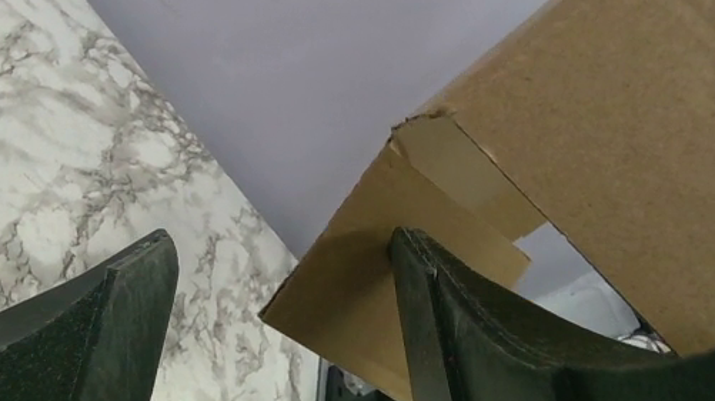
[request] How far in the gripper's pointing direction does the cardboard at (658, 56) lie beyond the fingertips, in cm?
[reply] Roughly 0.7 centimeters ahead of the tips.
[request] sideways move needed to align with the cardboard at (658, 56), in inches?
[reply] Something like 3.1 inches right.
